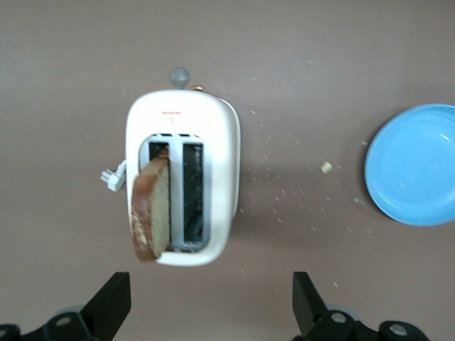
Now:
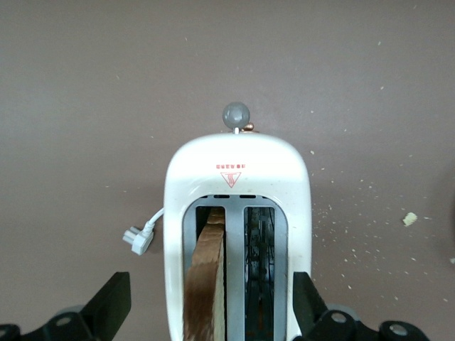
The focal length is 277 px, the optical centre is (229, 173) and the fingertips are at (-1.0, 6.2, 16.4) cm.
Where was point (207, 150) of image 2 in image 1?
[156, 101]
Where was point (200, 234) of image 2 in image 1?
[151, 161]
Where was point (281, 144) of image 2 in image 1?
[208, 97]
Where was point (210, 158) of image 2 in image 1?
[157, 107]
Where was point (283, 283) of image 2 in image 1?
[208, 197]
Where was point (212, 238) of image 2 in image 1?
[157, 161]
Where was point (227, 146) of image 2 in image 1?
[170, 98]
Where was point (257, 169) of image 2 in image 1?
[190, 115]
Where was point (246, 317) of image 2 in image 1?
[186, 224]
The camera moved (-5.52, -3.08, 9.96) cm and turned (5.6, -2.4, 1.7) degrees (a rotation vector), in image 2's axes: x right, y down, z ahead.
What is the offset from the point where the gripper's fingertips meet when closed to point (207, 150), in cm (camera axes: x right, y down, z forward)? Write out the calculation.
Same point in image 1: (156, 101)
Lens distortion: small
With the camera's turn undone = (156, 101) rotated by (-5.6, 2.4, -1.7) degrees = (168, 132)
Disparity in x = 168 - 207 = -39 px
Pixels from centre = 168 - 229 = -61 px
Depth = (focal length · move right - pixels from centre · move ahead) / disparity = (277 · (-5.52) - (-61) · 9.96) / (-39) = (-1529.04 - (-607.56)) / (-39) = -921.48 / (-39) = 23.6 cm
Right of the camera = (x - centre x) · depth / focal length = (207 - 229) · 23.6 / 277 = -1.9 cm
Down from the camera = (y - centre y) · depth / focal length = (150 - 173) · 23.6 / 277 = -2.0 cm
Offset = (right, down, depth) - fingertips = (-1.9, -2.0, 23.6) - (-1.0, 6.2, 16.4) = (-0.9, -8.2, 7.2) cm
Would closing now pinch that exact spot? no
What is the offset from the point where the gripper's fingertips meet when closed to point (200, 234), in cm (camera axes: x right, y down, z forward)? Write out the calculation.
Same point in image 1: (151, 161)
Lens distortion: small
With the camera's turn undone = (151, 161) rotated by (-5.6, 2.4, -1.7) degrees = (163, 190)
Disparity in y = 190 - 234 = -44 px
Pixels from centre = 190 - 173 = 17 px
Depth = (focal length · move down - pixels from centre · move ahead) / disparity = (277 · (-3.08) - 17 · 9.96) / (-44) = (-853.16 - 169.32) / (-44) = -1022.48 / (-44) = 23.2 cm
Right of the camera = (x - centre x) · depth / focal length = (200 - 229) · 23.2 / 277 = -2.4 cm
Down from the camera = (y - centre y) · depth / focal length = (234 - 173) · 23.2 / 277 = 5.1 cm
Offset = (right, down, depth) - fingertips = (-2.4, 5.1, 23.2) - (-1.0, 6.2, 16.4) = (-1.4, -1.1, 6.8) cm
Would closing now pinch that exact spot? no
